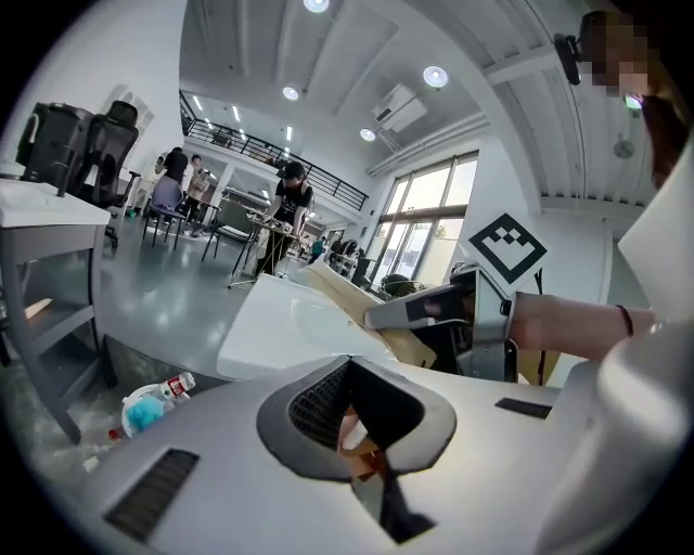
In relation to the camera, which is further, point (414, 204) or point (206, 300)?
point (414, 204)

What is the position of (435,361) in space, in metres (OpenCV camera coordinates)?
(0.096, 0.095, 0.158)

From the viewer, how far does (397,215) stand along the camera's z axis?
4.86m

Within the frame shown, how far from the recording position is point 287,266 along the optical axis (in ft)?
12.18

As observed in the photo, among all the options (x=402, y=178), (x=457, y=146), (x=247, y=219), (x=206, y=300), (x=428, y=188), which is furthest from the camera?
(x=402, y=178)

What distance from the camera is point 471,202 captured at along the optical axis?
8.328 feet

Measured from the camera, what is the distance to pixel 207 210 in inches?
154.45

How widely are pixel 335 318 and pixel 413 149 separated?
226.06 inches

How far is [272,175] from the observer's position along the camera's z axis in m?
4.82

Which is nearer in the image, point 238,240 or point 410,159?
point 238,240

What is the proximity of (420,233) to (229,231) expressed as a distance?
13.155 ft

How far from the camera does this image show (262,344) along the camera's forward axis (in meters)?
0.19

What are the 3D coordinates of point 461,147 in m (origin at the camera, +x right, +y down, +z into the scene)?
(2.840, -3.220, 3.024)

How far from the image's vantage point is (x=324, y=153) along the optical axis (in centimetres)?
552.5

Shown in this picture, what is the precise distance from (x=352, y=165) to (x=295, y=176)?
5838 millimetres

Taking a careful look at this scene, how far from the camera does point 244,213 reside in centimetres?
153.8

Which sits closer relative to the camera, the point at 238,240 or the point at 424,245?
the point at 238,240

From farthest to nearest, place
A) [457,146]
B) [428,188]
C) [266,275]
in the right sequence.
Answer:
[428,188] > [457,146] > [266,275]

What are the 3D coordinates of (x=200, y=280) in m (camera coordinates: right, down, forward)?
(-1.322, 0.040, 1.178)

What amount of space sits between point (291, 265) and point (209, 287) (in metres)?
2.98

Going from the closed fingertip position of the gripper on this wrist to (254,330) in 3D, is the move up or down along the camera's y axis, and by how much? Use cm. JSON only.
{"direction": "down", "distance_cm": 2.6}

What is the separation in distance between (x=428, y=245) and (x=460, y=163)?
2.44 m

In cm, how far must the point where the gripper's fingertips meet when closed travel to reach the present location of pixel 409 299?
7.6

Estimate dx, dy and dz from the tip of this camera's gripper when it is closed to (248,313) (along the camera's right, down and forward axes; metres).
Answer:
(-0.176, 0.011, 0.140)

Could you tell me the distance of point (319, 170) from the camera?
18.513ft

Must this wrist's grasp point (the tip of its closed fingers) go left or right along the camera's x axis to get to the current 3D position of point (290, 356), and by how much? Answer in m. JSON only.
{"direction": "left", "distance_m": 0.083}

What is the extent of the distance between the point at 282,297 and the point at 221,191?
20.267 ft
